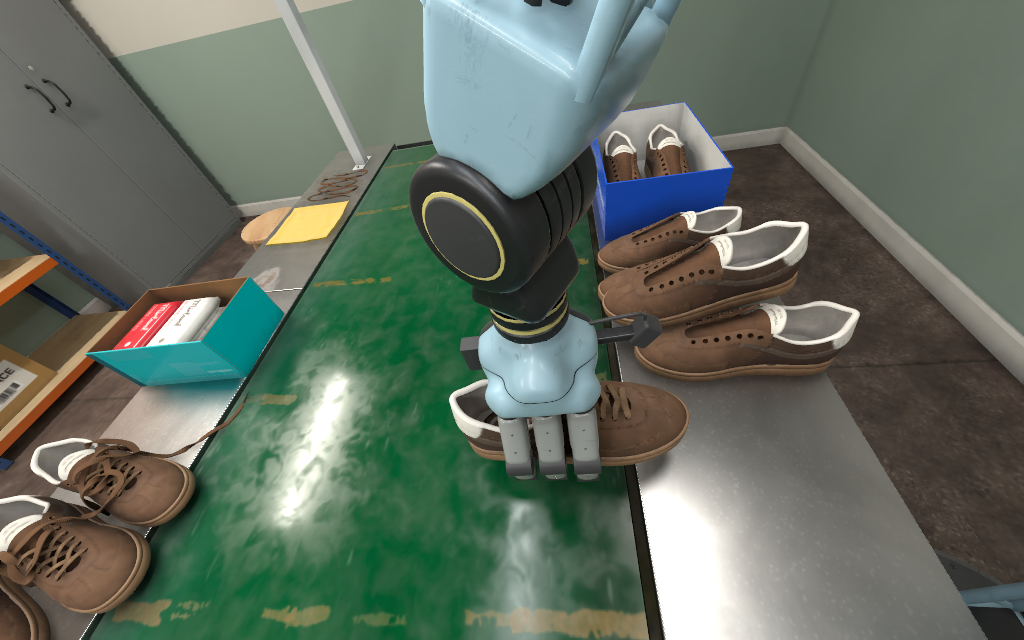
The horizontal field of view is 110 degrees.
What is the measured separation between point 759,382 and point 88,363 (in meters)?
2.96

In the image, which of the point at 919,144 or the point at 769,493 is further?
the point at 919,144

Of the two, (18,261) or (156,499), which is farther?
(18,261)

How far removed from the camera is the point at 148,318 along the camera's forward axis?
0.70 m

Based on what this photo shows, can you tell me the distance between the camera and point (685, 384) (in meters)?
0.52

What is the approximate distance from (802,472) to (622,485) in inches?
8.13

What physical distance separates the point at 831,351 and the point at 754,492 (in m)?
0.20

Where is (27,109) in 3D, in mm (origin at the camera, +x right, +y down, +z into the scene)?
(-2366, -1028, 1764)

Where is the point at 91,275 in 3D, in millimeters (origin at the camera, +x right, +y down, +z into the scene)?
(-2519, -267, 2163)

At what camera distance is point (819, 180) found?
1.98 meters

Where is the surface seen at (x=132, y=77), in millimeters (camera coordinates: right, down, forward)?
(-2365, -1511, 2250)

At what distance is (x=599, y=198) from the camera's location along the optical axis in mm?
815

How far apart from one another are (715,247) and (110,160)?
10.300 ft

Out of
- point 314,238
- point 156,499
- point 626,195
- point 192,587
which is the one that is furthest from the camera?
point 314,238

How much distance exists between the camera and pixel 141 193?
221.5 cm

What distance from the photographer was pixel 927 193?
141.1 cm

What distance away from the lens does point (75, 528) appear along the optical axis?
47.2 centimetres

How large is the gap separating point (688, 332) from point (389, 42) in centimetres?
239.4

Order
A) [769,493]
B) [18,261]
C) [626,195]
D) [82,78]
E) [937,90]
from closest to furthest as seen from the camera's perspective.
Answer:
[769,493] → [626,195] → [937,90] → [18,261] → [82,78]

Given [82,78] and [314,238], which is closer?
[314,238]

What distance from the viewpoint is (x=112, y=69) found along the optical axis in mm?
2115

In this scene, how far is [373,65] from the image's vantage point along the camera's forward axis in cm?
213.0

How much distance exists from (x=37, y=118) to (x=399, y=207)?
7.460 feet
